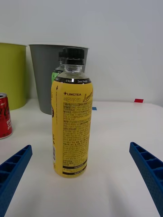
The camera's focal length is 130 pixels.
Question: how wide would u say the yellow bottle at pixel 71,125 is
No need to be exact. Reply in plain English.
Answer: A gripper closing on the yellow bottle at pixel 71,125 needs an opening of about 59 mm.

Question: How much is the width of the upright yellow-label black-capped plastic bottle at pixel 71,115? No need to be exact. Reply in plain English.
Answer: Measured across, the upright yellow-label black-capped plastic bottle at pixel 71,115 comes to 59 mm.

